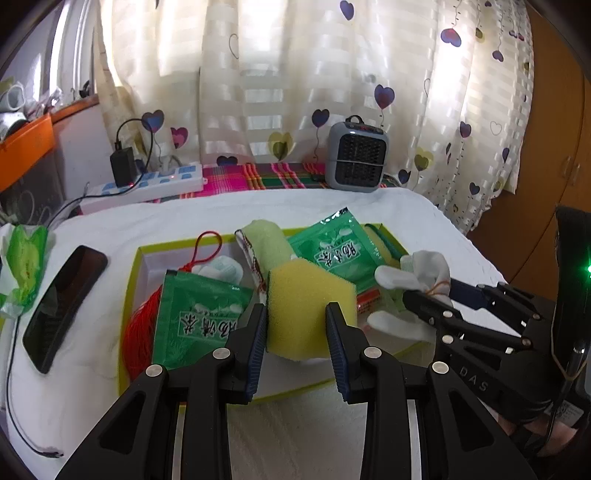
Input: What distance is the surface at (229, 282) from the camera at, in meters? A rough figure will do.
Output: Close to 0.18 m.
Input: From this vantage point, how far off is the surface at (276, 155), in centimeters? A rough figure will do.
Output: About 48 cm from the camera.
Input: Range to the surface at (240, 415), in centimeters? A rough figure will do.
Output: That's 13 cm.
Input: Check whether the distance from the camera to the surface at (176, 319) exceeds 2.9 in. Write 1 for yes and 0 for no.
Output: 1
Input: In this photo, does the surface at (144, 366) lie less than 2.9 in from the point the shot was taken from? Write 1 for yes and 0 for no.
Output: 0
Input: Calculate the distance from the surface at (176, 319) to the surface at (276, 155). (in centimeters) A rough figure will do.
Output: Around 43 cm, point to point.
